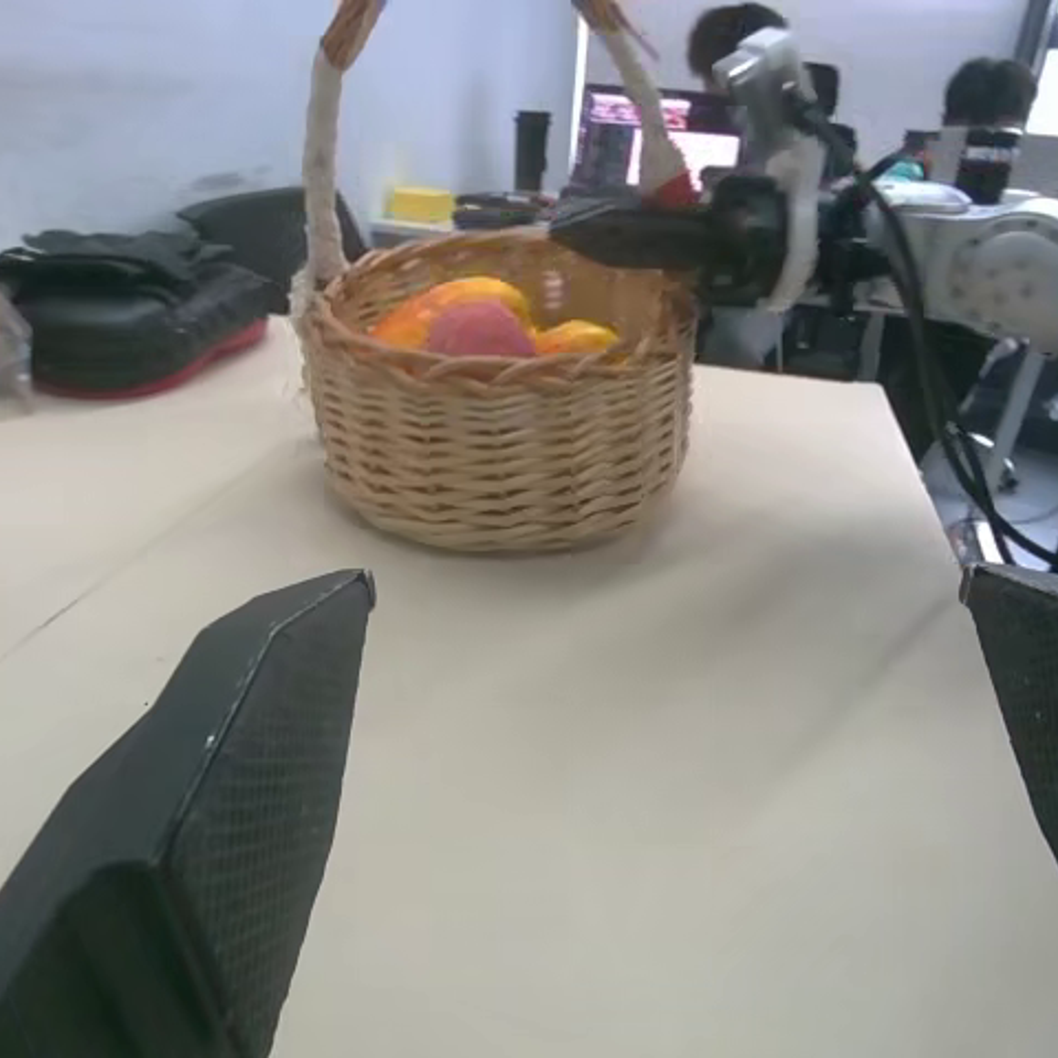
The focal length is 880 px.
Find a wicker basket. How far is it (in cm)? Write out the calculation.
Pixel: (543, 452)
Endpoints: (309, 268), (687, 294)
Apparent span = sqrt((687 - 309)**2 + (294 - 268)**2) = 379 px
Real span ~ 17.5 cm
Distance from the camera = focal length * real span / apparent span = 880 * 17.5 / 379 = 40.6 cm
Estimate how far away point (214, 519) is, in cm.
41.1
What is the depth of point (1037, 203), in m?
0.372
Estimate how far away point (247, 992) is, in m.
0.065
